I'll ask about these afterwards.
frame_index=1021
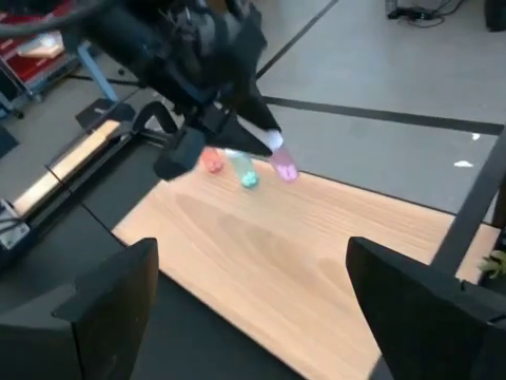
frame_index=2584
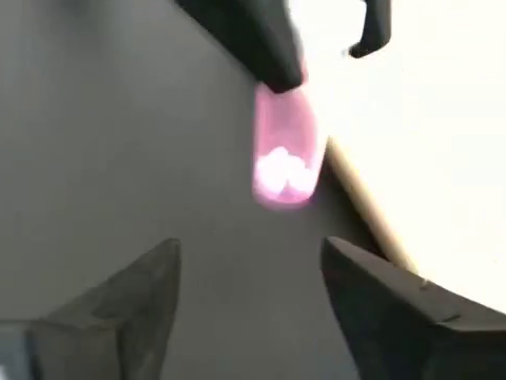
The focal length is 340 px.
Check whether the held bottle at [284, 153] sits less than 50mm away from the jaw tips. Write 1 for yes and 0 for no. 1
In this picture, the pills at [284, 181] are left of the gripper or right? Right!
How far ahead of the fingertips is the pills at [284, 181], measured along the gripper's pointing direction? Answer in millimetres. About 14mm.
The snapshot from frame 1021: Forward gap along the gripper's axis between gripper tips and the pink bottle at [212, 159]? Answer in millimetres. Estimated 382mm.
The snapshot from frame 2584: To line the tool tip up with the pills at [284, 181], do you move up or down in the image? It has to go up to point at the pills at [284, 181].
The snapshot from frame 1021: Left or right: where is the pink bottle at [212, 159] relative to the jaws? Left!
